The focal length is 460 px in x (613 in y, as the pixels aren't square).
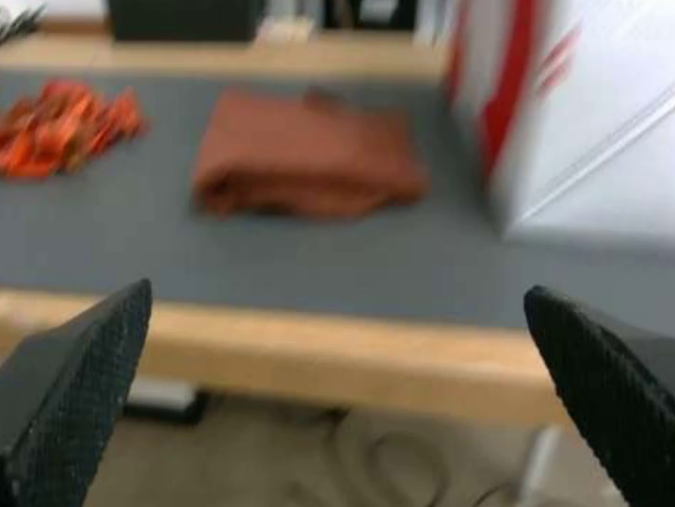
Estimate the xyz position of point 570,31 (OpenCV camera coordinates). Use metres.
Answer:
(0.124, -0.089, 0.264)

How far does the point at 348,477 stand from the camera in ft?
3.646

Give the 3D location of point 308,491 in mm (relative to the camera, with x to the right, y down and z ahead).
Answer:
(-74, 426, 1083)

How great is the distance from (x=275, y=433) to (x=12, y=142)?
94.3 cm

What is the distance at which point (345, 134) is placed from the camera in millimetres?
371

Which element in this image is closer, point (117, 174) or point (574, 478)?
point (117, 174)

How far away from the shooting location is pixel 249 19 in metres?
0.728

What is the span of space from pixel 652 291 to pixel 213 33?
0.657 meters

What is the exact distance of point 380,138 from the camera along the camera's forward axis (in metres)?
0.381

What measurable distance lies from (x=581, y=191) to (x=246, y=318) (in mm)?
214

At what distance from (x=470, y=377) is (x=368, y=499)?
93.7cm

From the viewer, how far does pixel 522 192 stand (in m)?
0.303

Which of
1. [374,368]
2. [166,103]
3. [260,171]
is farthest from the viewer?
[166,103]

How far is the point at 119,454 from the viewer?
3.759 feet

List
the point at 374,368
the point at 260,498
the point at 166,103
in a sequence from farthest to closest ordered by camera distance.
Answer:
the point at 260,498, the point at 166,103, the point at 374,368

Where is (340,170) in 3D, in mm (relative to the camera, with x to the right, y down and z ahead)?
(0, -42, 320)

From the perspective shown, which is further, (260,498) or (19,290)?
(260,498)

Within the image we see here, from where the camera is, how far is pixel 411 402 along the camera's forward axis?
0.228m

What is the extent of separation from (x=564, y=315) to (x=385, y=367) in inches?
4.61

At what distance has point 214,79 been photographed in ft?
1.863

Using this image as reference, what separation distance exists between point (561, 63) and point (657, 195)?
91 mm

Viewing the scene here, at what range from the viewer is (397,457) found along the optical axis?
1154mm

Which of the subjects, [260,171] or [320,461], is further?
[320,461]
